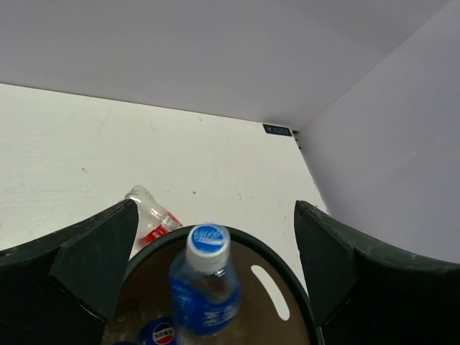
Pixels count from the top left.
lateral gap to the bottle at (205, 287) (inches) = 0.4 left
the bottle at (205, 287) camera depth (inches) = 8.8
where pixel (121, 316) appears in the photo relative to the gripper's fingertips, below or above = below
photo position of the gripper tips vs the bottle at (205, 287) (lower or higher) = higher
